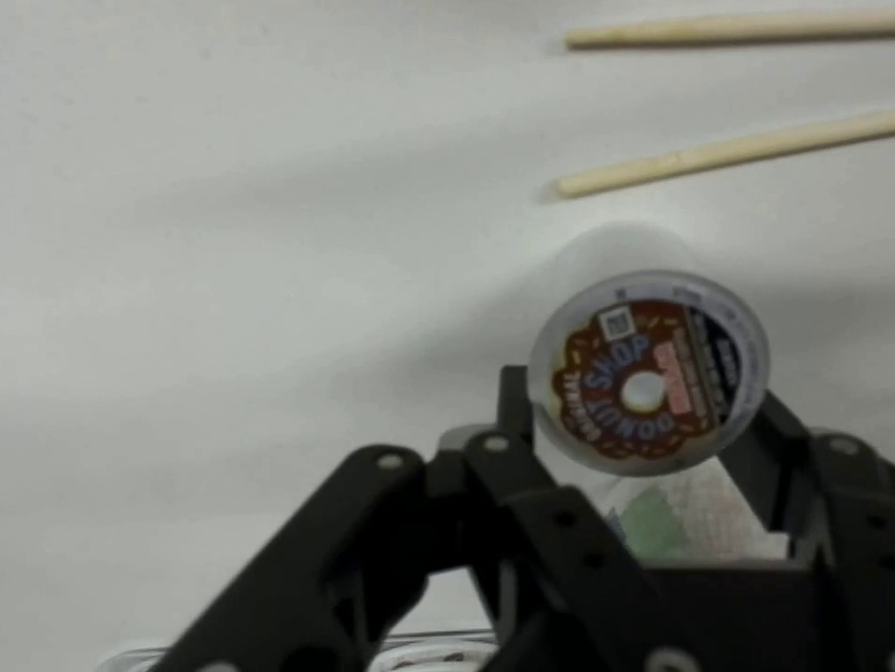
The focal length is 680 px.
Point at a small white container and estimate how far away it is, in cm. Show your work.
Pixel: (610, 439)
Opposite edges: (542, 327), (766, 383)
Size in the image = sqrt((766 - 542)^2 + (383 - 327)^2) = 231 px
Physical size: about 4.6 cm
Depth = focal length * physical size / size in the image = 680 * 4.6 / 231 = 13.5 cm
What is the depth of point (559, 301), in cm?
18.4
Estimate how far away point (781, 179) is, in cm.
16.4
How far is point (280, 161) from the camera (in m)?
0.166
